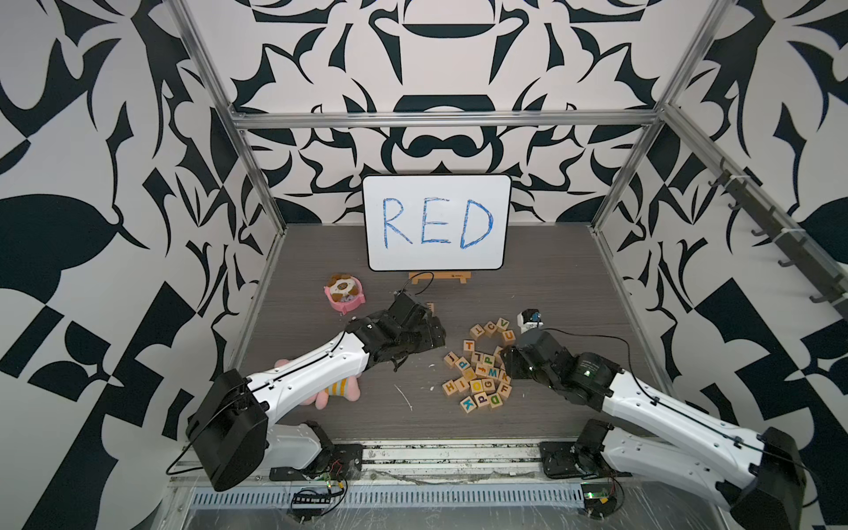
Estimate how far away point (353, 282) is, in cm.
99.9
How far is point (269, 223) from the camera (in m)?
1.225
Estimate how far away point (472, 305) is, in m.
1.022
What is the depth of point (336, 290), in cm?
96.3
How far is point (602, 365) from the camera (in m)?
0.559
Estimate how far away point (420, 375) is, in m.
0.884
